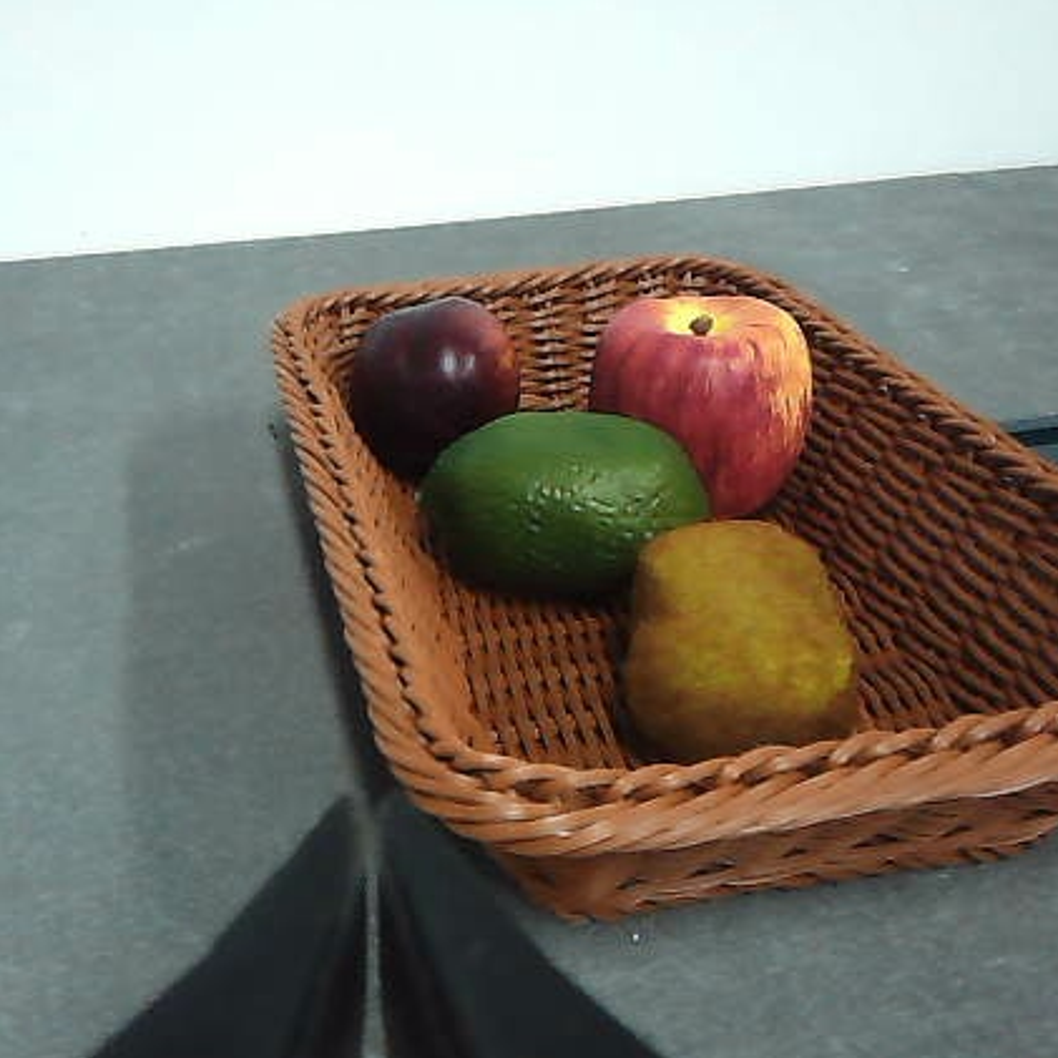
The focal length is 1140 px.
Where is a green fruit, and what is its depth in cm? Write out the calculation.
Location: (546, 501)
Opposite edges: (420, 503), (707, 503)
Size in the image = 707 - 420 = 287 px
Actual size: about 8.4 cm
Depth = focal length * actual size / size in the image = 1140 * 8.4 / 287 = 33.4 cm
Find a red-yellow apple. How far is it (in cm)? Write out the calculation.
Location: (714, 370)
Opposite edges: (627, 307), (798, 455)
Size in the image = sqrt((798 - 627)^2 + (455 - 307)^2) = 226 px
Actual size: about 7.2 cm
Depth = focal length * actual size / size in the image = 1140 * 7.2 / 226 = 36.3 cm
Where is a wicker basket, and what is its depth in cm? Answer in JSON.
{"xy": [998, 589], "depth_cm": 30.3}
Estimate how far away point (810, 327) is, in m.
0.396
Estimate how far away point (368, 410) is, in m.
0.398
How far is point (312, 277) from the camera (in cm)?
64.2
